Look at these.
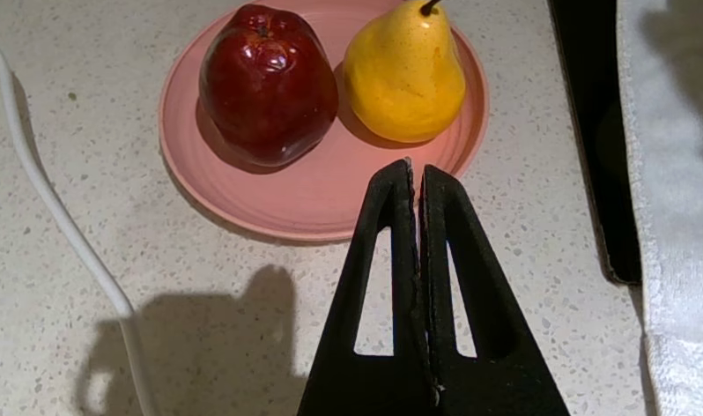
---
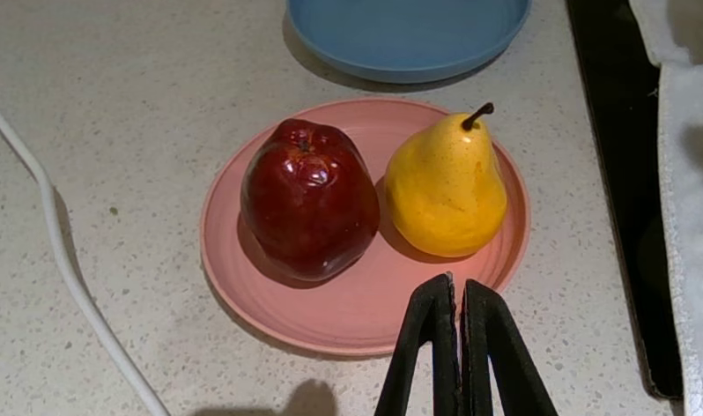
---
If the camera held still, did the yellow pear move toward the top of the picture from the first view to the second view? no
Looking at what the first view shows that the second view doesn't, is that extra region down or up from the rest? down
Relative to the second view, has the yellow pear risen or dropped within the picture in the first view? risen
